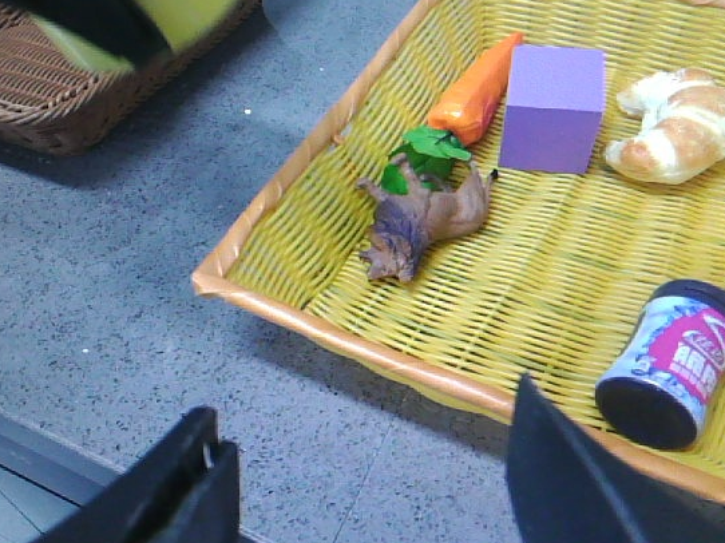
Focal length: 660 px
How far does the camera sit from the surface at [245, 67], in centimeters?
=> 57 centimeters
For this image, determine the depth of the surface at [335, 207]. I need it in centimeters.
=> 41 centimeters
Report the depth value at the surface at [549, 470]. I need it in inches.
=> 4 inches
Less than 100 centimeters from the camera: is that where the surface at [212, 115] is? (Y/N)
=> Y
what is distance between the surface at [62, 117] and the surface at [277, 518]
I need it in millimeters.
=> 288 millimeters
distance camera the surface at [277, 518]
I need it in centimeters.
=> 31 centimeters
